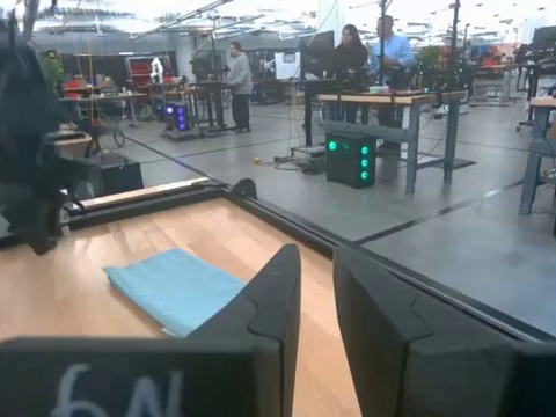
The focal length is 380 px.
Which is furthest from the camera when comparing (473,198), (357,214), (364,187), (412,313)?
(364,187)

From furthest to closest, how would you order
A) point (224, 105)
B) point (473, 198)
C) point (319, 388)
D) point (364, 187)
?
1. point (224, 105)
2. point (364, 187)
3. point (473, 198)
4. point (319, 388)

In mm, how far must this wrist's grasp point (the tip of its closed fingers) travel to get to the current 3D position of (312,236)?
455

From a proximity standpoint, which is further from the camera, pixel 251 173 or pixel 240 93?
pixel 240 93

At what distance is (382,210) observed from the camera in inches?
119.17

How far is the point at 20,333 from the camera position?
0.399 m

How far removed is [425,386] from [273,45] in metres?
5.404

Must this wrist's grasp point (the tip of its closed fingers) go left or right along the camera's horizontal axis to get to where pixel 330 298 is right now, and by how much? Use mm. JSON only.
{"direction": "right", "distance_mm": 50}

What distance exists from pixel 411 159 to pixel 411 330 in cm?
351.4

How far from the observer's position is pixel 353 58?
133.30 inches

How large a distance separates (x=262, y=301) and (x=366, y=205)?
3150 millimetres

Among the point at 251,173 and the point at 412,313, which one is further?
the point at 251,173

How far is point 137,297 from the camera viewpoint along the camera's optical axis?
431mm

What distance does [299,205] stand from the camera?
3231 millimetres

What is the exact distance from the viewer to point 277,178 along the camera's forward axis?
13.216ft

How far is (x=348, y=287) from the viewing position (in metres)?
0.088

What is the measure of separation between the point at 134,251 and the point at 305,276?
275mm

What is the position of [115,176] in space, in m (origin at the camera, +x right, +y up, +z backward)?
(-1.098, 0.215, -2.512)

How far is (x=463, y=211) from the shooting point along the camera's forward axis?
292.2 centimetres

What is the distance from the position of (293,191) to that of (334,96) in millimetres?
947

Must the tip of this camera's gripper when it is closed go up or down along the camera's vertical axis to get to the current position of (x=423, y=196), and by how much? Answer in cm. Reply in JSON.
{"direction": "up", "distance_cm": 12.5}

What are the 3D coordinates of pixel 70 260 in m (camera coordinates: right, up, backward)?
(-0.316, -0.078, -0.564)

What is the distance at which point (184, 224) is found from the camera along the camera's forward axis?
2.218 ft

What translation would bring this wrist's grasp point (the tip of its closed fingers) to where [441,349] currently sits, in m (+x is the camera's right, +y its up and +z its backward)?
(0.015, -0.003, 0.054)

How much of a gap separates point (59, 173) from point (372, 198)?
3005 mm

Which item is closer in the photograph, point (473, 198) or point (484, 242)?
point (484, 242)

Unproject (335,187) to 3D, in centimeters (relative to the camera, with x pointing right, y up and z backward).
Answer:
(55.6, 20.9, -365.2)
